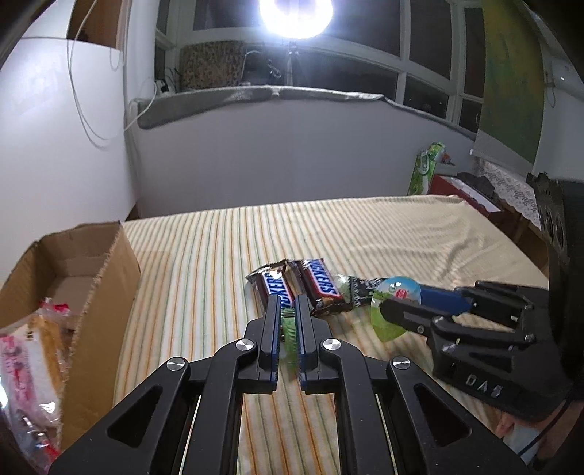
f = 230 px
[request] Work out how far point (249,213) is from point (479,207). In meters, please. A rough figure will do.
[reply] Just about 0.76 m.
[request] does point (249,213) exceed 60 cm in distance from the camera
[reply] No.
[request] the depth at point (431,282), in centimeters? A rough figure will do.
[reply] Depth: 21 cm.
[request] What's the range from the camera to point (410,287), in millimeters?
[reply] Maybe 144 mm.
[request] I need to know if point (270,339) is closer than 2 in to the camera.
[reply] No.
